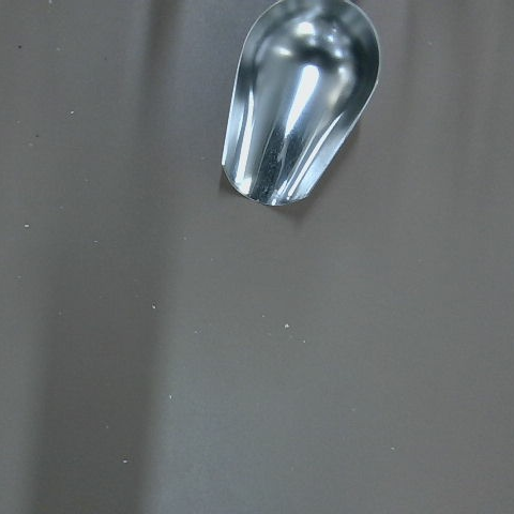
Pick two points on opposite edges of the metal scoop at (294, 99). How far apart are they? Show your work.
True span ≈ 9.1 cm
Opposite edges: (235, 88), (361, 113)
Apparent span = √((361 - 235)² + (113 - 88)²) = 128 px
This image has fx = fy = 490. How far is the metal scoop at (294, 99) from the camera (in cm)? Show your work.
Distance = focal length × true span / apparent span = 490 × 9.1 / 128 = 34.8 cm
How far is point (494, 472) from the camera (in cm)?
36.9
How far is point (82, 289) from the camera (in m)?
0.383
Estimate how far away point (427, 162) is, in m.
0.379
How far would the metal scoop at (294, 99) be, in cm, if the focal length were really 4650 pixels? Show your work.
Distance = focal length × true span / apparent span = 4650 × 9.1 / 128 = 330.6 cm
